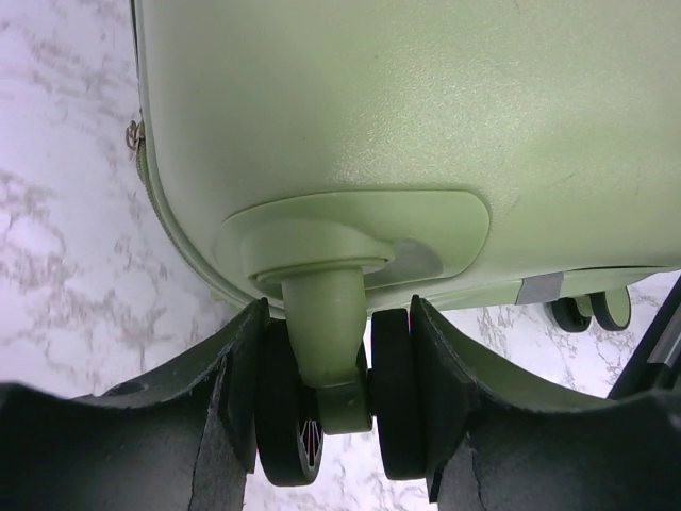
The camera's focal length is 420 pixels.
Operator: Depth of the wheel at 289,435 from the viewer?
Robot: 11 centimeters
Operator: Roughly how long would you say the wheel at 289,435 is?
Robot: 5 centimeters
